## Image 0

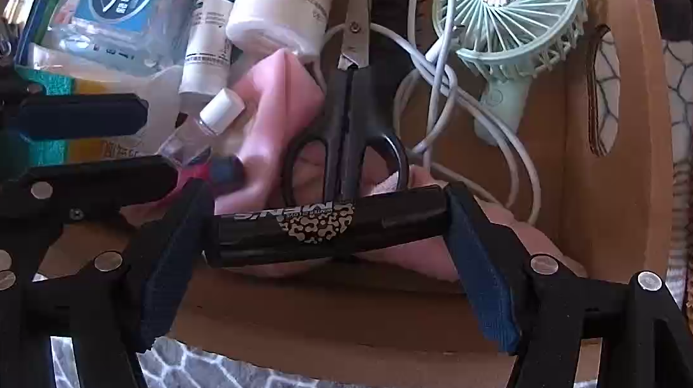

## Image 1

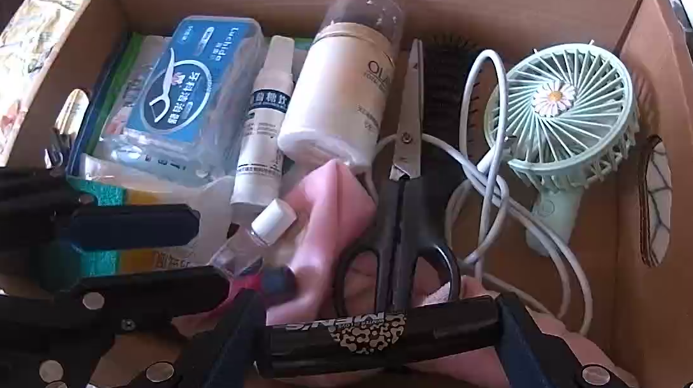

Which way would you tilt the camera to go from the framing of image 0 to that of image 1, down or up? up
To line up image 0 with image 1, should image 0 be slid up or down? down
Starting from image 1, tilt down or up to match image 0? down
